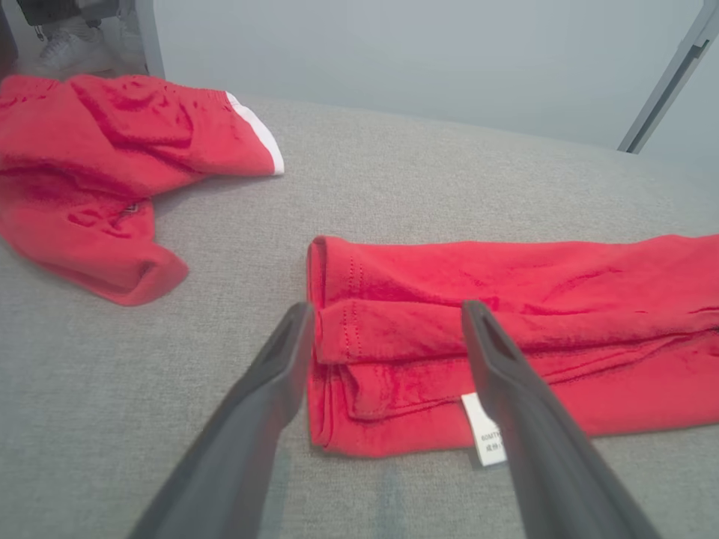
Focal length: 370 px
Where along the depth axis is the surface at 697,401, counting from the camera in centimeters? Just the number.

18.1

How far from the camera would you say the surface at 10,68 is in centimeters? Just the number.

127.4

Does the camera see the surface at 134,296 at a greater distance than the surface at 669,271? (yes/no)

No.

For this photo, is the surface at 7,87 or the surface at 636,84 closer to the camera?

surface at 7,87

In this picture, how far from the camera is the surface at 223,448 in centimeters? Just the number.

6.3

